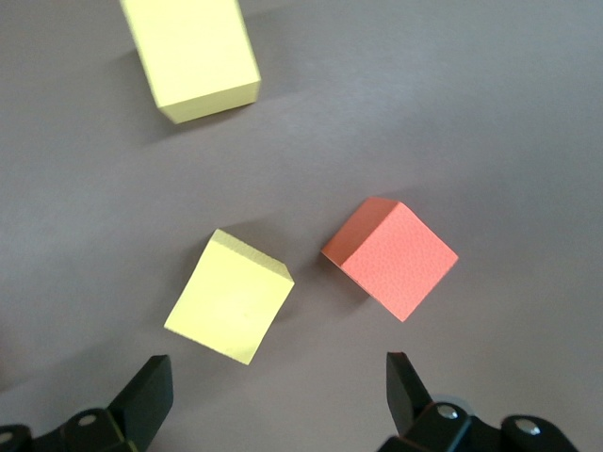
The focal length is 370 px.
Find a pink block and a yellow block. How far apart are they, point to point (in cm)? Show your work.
Pink block: pixel (383, 247), depth: about 23.9 cm
Yellow block: pixel (195, 52), depth: about 20.5 cm
Difference across the image: about 16.0 cm
Depth difference = 23.9 - 20.5 = 3.4 cm
Total distance = sqrt(difference across the image^2 + depth difference^2) = sqrt(16.0^2 + 3.4^2) = 16.4 cm
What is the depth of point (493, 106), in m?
0.307
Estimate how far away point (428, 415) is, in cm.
10.3
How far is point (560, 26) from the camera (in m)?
0.309
